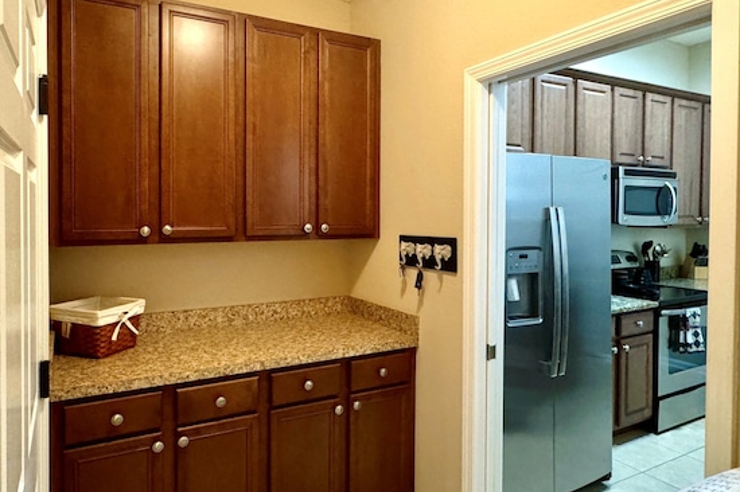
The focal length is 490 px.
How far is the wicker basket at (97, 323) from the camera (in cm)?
199.5
